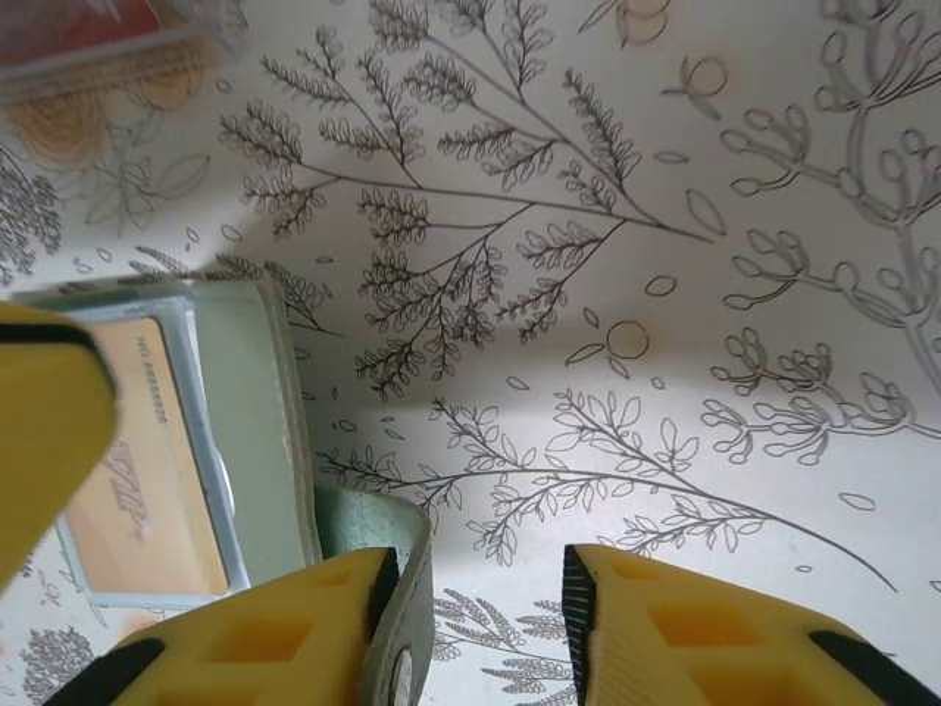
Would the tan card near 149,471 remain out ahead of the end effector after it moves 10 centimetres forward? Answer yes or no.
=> No
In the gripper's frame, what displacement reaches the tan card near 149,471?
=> Left: 9.6 centimetres; down: 3.0 centimetres; forward: 6.7 centimetres
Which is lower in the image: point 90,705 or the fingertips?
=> Point 90,705
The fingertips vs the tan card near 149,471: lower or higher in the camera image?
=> Lower
